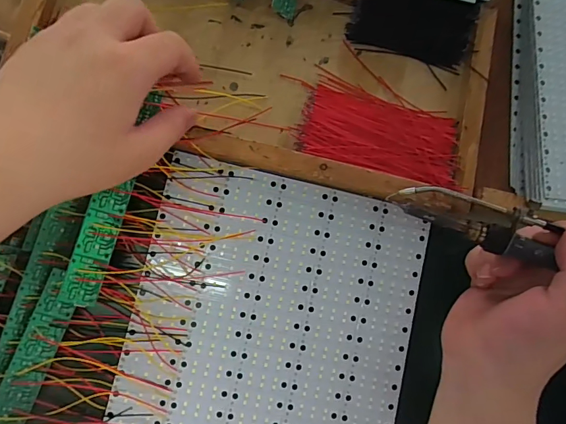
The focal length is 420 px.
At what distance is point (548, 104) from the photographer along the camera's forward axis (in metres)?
0.357

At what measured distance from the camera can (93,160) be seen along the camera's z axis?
24.0cm

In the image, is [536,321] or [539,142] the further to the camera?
[539,142]

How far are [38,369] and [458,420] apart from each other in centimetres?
30.5

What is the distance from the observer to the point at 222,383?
1.125 feet

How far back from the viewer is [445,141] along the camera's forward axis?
0.367 metres

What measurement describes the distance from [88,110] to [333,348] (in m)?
0.256

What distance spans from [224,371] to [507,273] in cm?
22.5

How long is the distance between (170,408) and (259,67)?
29.4 centimetres

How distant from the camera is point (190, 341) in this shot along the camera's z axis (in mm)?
344

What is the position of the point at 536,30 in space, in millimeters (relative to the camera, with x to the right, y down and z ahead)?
(222, -160, 373)

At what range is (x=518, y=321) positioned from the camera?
0.851ft

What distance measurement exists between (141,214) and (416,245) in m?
0.234

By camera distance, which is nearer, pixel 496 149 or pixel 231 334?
pixel 231 334

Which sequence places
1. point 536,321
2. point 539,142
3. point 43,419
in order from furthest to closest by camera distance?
point 539,142
point 43,419
point 536,321

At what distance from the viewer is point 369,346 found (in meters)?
0.357

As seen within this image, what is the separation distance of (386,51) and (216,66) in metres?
0.153

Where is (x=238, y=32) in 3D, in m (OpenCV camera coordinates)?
(-0.039, -0.159, 0.375)

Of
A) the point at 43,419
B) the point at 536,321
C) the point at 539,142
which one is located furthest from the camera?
the point at 539,142

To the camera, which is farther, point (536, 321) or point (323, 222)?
point (323, 222)

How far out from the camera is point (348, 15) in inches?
15.03

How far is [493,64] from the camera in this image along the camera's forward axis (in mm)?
389

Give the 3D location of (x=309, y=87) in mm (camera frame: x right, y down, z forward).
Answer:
(23, -109, 372)
